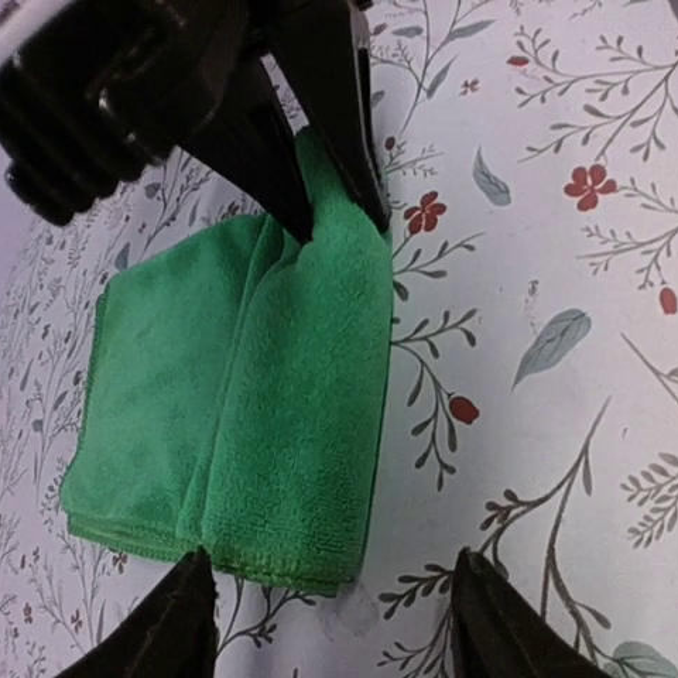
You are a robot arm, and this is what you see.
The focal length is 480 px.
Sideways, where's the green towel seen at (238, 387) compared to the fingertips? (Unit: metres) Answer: Left 0.027 m.
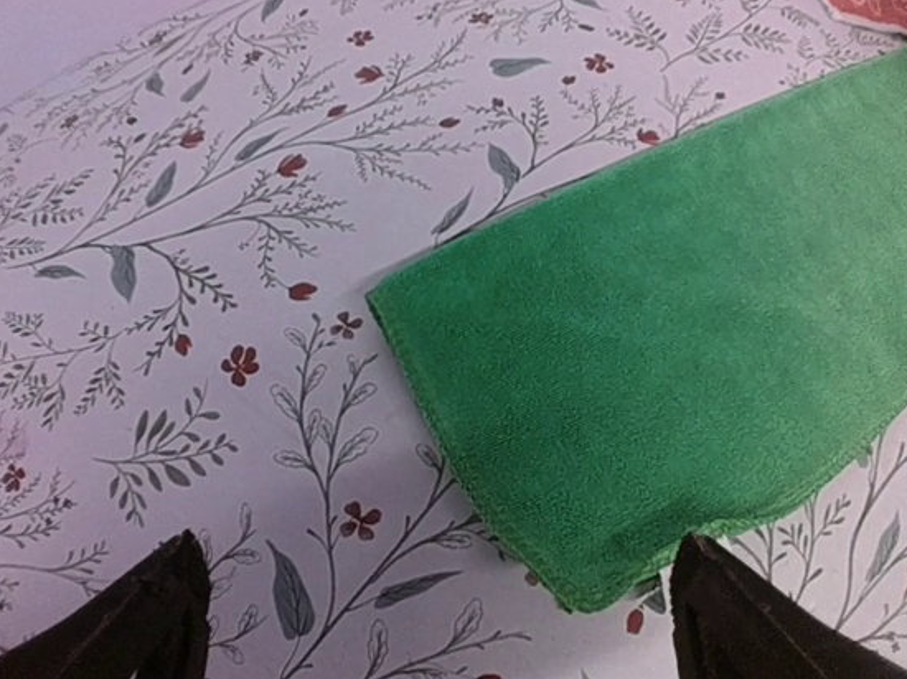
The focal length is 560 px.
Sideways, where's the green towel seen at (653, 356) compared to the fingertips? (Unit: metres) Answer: Right 0.075 m.
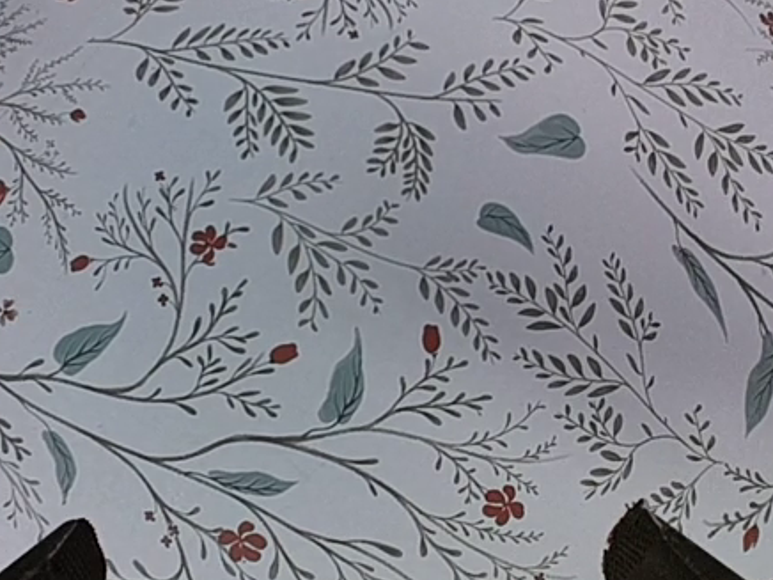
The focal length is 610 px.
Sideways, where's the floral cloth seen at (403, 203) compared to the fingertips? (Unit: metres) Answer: Right 0.019 m.
